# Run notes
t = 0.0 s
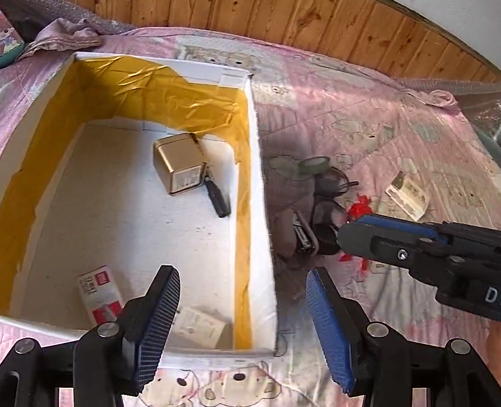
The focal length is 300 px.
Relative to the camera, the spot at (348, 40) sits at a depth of 635 mm.
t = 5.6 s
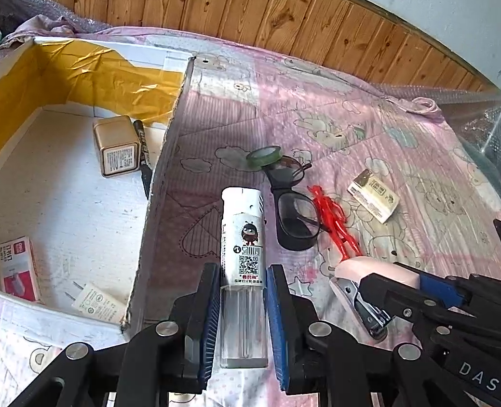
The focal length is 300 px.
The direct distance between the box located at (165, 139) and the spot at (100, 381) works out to 171 mm.
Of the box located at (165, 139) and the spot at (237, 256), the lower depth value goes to the spot at (237, 256).
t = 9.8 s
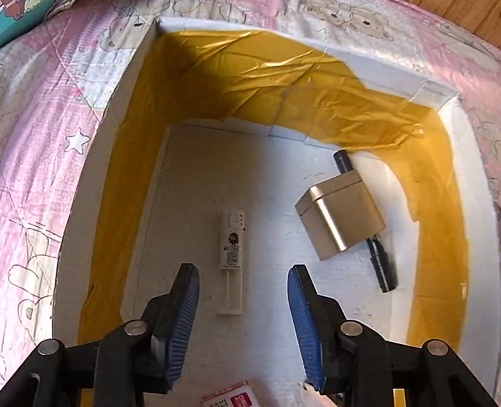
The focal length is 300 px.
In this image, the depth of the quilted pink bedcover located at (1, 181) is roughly 220 mm.
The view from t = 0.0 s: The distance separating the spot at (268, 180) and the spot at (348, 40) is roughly 498 mm.
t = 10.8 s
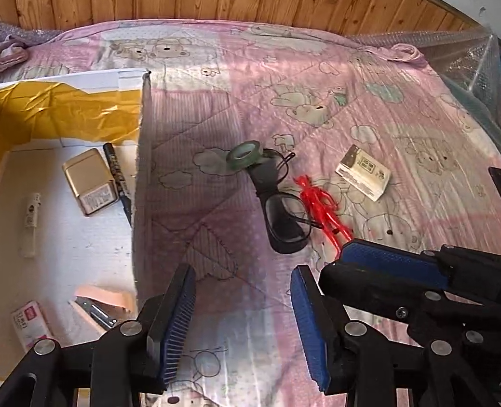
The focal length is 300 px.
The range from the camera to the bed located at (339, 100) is 510 mm.
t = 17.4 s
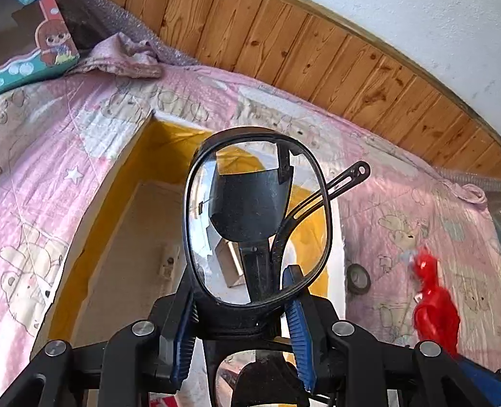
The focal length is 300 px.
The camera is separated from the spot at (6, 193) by 284 mm.
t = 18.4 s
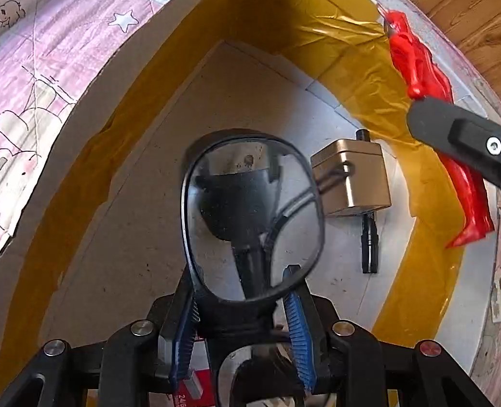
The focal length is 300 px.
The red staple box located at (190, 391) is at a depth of 163 mm.
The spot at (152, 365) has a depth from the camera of 68 mm.
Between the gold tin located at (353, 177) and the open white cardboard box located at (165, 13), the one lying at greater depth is the gold tin.
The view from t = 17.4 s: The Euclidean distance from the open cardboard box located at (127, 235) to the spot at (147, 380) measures 283 mm.
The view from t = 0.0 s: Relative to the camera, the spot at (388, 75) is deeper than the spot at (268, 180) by 320 mm.
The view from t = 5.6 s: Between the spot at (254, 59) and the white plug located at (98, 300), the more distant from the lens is the spot at (254, 59).
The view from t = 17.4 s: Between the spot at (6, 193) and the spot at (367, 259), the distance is 538 mm.
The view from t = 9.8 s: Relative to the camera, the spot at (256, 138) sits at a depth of 265 mm.
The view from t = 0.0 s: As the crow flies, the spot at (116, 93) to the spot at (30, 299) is 268 mm.
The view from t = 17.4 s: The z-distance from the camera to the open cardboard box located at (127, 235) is 325 mm.
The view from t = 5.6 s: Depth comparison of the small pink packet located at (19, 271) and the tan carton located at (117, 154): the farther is the tan carton.
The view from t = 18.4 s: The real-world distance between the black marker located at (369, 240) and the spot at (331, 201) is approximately 58 mm.
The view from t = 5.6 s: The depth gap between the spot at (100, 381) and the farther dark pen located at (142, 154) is 269 mm.
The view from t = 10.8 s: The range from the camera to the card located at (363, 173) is 389 mm.
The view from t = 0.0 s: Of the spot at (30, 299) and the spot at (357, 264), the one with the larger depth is the spot at (357, 264).
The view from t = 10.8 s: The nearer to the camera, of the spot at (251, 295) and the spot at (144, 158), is the spot at (144, 158).
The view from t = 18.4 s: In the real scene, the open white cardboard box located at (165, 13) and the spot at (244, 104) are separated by 140 mm, point to point.
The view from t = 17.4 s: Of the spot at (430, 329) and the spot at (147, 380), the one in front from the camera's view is the spot at (147, 380).
